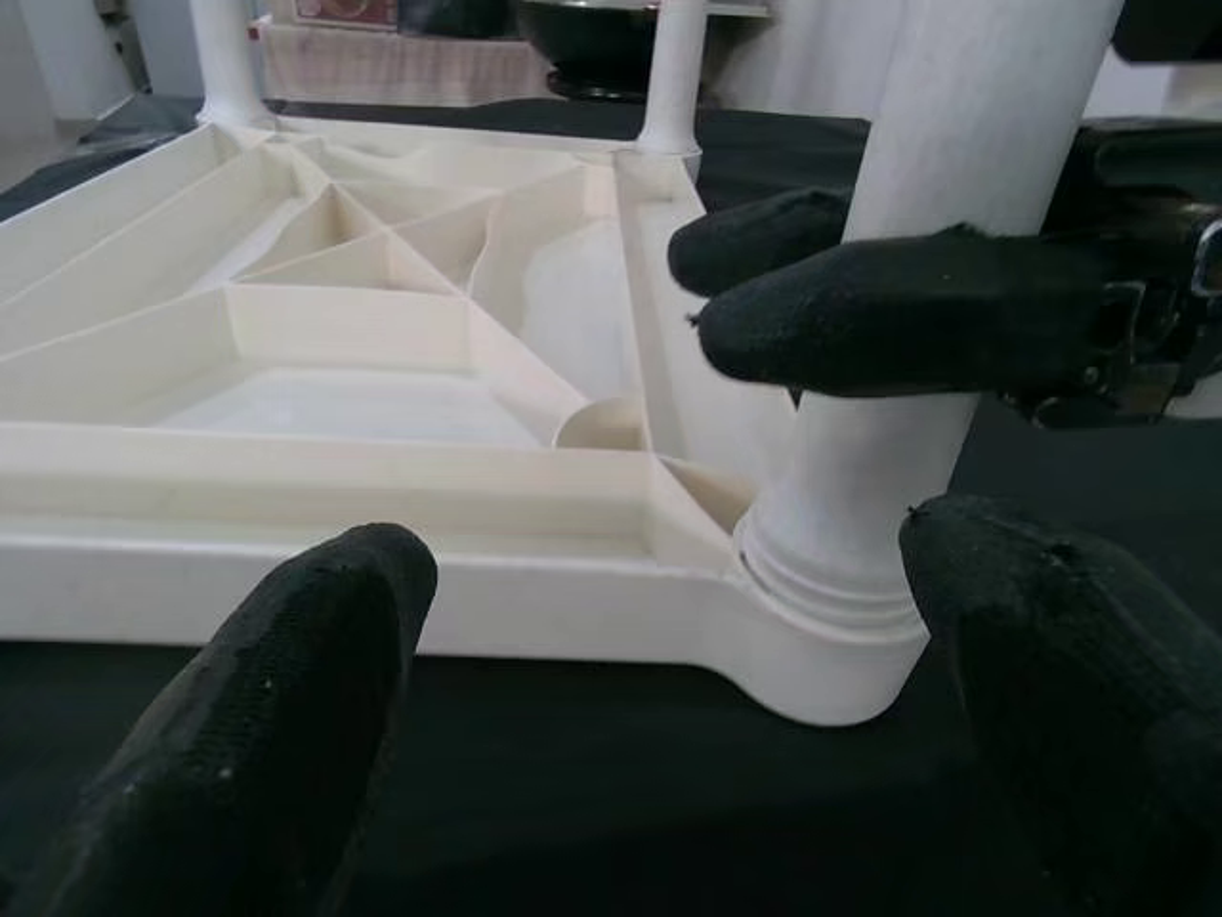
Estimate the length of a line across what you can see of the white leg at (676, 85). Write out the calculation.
Actual size ≈ 3.7 cm
Endpoints: (649, 84), (696, 86)
Size in the image = √((696 - 649)² + (86 - 84)²) = 47 px
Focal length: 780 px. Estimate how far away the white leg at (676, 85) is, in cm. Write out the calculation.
Depth = focal length · actual size / size in the image = 780 · 3.7 / 47 = 61.4 cm
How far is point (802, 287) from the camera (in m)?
0.116
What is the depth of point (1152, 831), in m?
0.061
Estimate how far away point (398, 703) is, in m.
0.084
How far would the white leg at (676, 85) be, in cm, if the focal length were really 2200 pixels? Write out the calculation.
Depth = focal length · actual size / size in the image = 2200 · 3.7 / 47 = 173.2 cm
